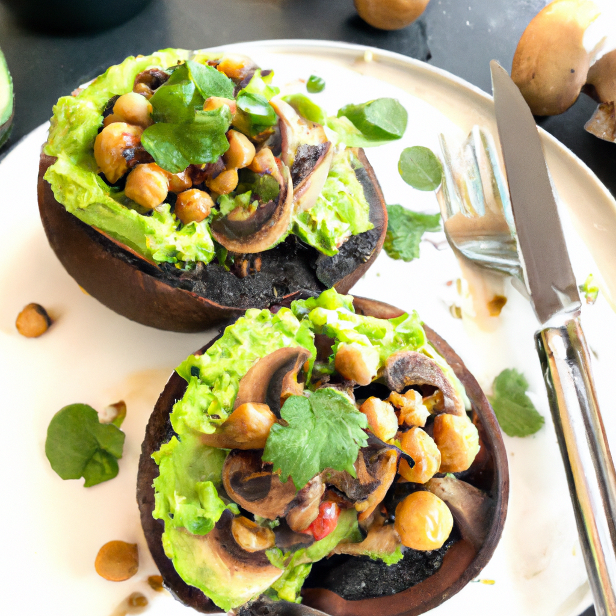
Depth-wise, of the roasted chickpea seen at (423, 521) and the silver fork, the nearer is the roasted chickpea.
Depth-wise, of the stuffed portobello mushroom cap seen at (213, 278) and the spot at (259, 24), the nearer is the stuffed portobello mushroom cap seen at (213, 278).
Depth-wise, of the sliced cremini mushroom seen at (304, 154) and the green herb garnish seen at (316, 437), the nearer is the green herb garnish.
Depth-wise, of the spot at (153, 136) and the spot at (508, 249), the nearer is the spot at (153, 136).
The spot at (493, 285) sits 28 cm from the camera.
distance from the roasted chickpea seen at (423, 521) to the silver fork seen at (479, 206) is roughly 11 cm
